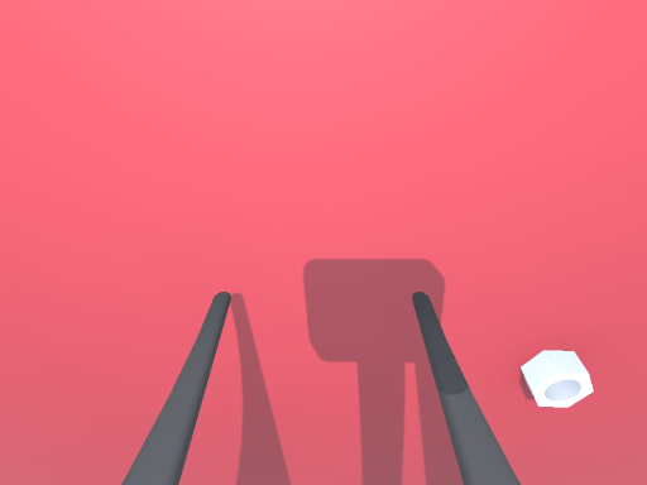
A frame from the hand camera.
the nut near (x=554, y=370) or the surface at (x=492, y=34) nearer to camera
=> The surface at (x=492, y=34).
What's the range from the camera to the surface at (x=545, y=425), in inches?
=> 6.7 inches.
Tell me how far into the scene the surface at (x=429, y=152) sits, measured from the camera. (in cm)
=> 10.3 centimeters.
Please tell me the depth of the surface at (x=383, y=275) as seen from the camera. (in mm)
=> 126 millimeters.
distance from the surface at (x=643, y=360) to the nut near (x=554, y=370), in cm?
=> 4.1 centimeters.
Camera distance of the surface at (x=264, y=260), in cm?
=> 12.3 centimeters.
